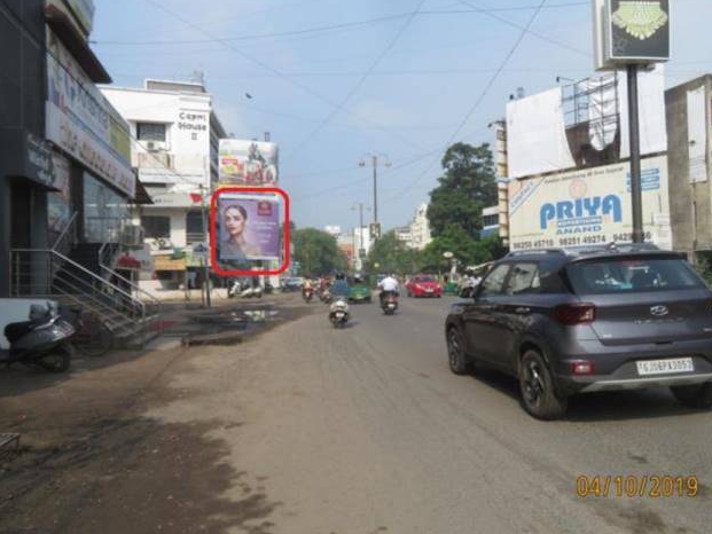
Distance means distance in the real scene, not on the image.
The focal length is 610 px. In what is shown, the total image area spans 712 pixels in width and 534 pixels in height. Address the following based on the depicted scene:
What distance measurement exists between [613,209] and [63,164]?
101ft

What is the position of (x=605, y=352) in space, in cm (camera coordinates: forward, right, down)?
(564, 230, 79)

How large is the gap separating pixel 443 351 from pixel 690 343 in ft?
20.9

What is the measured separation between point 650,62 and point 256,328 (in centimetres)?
1271

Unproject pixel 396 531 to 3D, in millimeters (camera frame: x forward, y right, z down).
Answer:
(3640, 239, 1578)

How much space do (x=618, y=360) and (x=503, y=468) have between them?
1.72 metres

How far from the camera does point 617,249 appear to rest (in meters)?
6.32

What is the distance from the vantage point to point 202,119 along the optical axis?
4914 centimetres

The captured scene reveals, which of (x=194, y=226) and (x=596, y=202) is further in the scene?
(x=194, y=226)

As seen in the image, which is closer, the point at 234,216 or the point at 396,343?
the point at 396,343

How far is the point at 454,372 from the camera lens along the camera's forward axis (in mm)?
9158

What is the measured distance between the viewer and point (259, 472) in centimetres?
482

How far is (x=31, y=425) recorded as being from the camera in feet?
21.2

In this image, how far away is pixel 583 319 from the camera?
5.70 metres

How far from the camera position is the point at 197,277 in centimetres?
4773

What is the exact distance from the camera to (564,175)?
3978cm

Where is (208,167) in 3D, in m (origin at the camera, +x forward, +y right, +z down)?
(49.70, -12.10, -8.10)

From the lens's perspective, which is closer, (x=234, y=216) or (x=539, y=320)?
(x=539, y=320)

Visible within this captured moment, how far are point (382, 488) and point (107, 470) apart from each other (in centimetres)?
229

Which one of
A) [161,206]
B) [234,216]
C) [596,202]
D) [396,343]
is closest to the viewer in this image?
[396,343]

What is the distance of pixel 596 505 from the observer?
13.0ft

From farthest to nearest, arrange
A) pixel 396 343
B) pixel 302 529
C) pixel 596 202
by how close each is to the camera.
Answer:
pixel 596 202
pixel 396 343
pixel 302 529

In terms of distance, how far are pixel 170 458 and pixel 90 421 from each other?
1.95m
